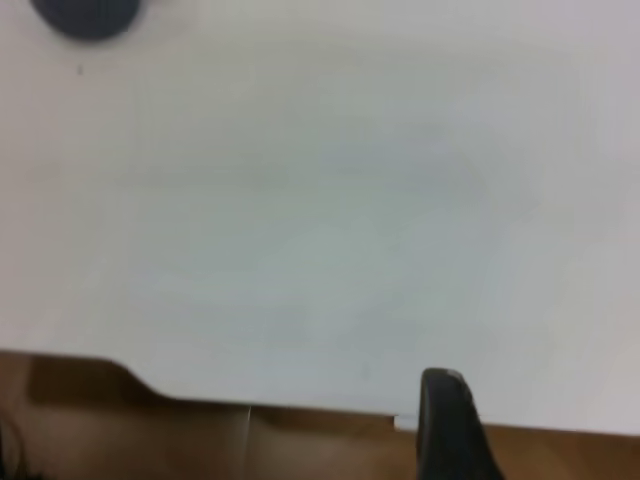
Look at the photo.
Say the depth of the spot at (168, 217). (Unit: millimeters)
491

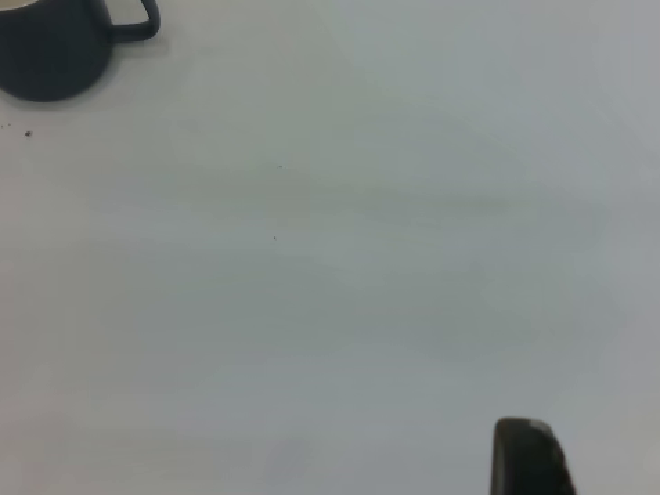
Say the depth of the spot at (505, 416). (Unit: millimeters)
465

